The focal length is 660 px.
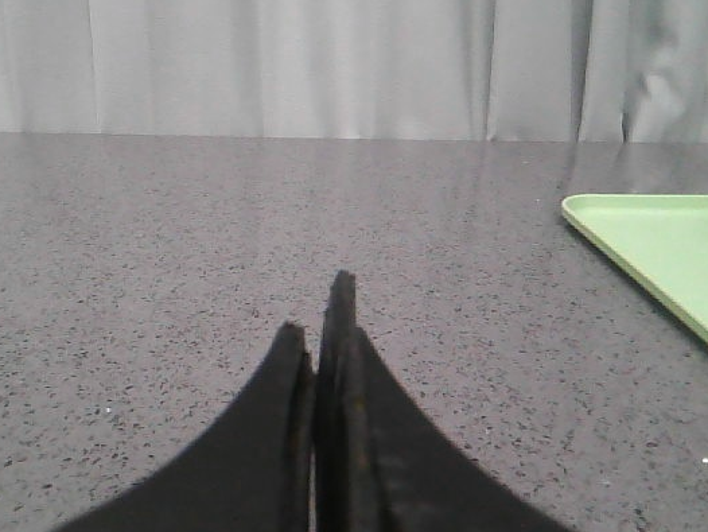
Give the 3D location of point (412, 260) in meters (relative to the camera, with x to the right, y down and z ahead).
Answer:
(0.038, -0.004, 0.426)

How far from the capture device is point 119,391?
0.284 metres

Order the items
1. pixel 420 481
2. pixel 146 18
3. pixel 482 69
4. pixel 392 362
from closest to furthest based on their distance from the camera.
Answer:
pixel 420 481
pixel 392 362
pixel 146 18
pixel 482 69

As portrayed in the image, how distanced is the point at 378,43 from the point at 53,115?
1.205 ft

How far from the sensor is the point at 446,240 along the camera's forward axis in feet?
1.512

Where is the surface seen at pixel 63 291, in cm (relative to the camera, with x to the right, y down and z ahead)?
(-16.2, 1.4, 36.7)

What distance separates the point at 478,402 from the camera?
0.289 meters

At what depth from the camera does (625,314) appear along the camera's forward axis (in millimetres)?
370

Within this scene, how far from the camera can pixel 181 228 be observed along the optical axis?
462mm

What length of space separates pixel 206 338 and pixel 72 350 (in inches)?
2.45

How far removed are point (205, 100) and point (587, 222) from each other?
0.438 m

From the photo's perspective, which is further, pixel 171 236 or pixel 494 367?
pixel 171 236

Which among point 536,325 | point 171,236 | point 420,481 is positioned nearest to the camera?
point 420,481

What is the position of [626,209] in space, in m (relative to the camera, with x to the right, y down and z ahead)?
(0.214, -0.045, 0.529)

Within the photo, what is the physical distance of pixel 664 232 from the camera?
49.3 centimetres

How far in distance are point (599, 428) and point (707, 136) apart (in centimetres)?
63.6

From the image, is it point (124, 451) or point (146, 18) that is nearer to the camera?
point (124, 451)

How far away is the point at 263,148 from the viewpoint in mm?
693

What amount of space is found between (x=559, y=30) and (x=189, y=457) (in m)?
0.744

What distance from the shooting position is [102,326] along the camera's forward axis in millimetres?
333

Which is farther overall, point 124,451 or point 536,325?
point 536,325

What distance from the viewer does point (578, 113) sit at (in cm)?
76.7

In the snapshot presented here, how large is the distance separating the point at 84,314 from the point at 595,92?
2.041ft
